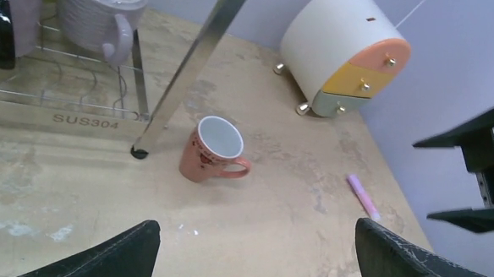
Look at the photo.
Measured left/right from the fingertips, the cup at (201,162) sits 8.8 cm left.
Measured against the claw, the handle at (117,55) lies left.
The axial distance from the jaws to the handle at (117,55) is 30.3 cm.
The forward distance from the fingertips along the gripper's pointing direction to the cup at (201,162) is 22.4 cm.
